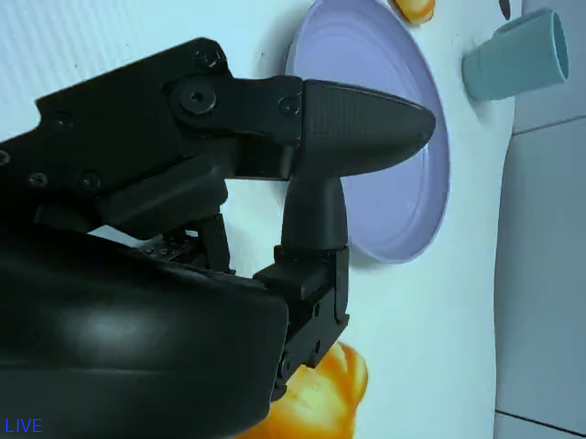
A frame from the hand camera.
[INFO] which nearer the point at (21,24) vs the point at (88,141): point at (88,141)
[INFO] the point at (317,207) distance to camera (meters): 0.123
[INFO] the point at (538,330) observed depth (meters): 0.437
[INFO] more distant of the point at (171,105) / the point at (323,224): point at (323,224)
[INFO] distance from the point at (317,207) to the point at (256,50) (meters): 0.146
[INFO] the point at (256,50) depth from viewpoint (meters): 0.223
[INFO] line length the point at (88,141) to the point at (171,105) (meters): 0.016
